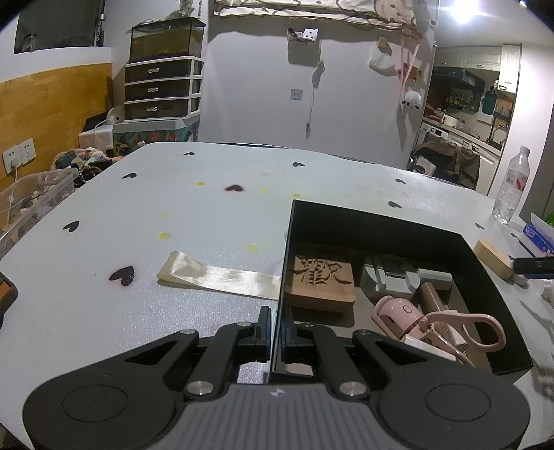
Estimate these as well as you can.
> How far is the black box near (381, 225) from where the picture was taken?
24.5 cm
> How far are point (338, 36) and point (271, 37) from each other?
31.2 cm
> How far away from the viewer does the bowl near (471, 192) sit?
No bowl in view, so I can't say.
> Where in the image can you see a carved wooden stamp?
(320, 282)
